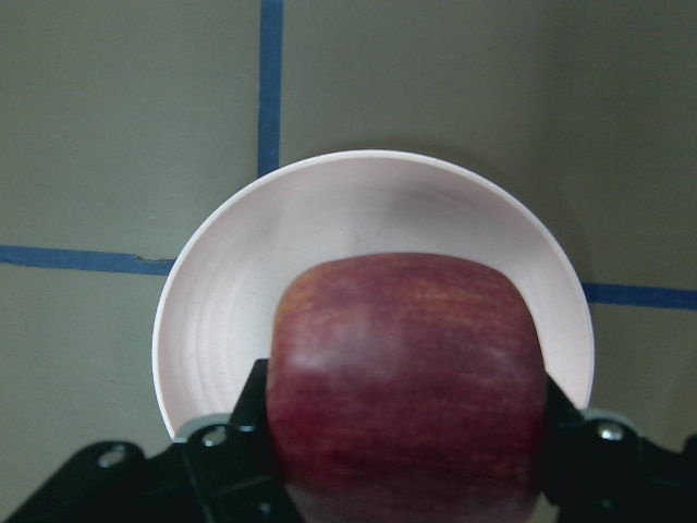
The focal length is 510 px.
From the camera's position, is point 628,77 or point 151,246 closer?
point 628,77

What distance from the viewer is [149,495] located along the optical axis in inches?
3.72

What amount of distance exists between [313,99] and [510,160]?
9.3 cm

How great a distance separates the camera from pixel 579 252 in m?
0.24

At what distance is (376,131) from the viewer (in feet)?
0.76

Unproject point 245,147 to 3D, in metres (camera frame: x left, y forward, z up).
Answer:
(0.052, 0.235, 0.052)

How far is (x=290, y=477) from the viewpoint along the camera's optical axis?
0.281ft

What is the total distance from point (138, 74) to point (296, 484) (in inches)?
8.21

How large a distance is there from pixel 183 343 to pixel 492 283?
160 millimetres

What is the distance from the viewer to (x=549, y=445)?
0.335 feet

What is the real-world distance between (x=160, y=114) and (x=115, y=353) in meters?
0.12

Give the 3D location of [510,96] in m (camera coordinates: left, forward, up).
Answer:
(-0.068, 0.225, 0.072)

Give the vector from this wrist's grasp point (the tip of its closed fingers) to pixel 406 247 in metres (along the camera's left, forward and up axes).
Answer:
(-0.012, 0.078, 0.044)

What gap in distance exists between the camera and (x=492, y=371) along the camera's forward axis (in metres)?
0.12

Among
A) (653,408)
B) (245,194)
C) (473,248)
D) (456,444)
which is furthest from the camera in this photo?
(653,408)

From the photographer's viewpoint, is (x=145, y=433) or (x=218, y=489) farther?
(x=145, y=433)

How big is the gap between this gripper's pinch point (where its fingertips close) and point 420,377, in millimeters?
42

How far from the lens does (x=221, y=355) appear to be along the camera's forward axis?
0.25 m

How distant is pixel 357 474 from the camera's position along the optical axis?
0.383 ft

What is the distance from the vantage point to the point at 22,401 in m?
0.27

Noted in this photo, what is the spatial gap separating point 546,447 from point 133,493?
0.259 feet

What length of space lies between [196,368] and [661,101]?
24.6cm

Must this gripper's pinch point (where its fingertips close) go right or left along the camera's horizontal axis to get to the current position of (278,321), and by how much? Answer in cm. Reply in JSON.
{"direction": "left", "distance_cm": 3.3}

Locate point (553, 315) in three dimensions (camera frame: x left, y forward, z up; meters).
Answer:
(-0.089, 0.230, -0.025)

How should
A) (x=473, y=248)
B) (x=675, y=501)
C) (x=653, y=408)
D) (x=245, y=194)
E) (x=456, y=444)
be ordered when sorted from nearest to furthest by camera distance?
(x=675, y=501), (x=456, y=444), (x=245, y=194), (x=473, y=248), (x=653, y=408)

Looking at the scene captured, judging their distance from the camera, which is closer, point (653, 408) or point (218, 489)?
point (218, 489)

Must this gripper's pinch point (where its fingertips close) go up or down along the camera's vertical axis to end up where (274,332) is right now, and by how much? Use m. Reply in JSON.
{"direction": "up", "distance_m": 0.018}
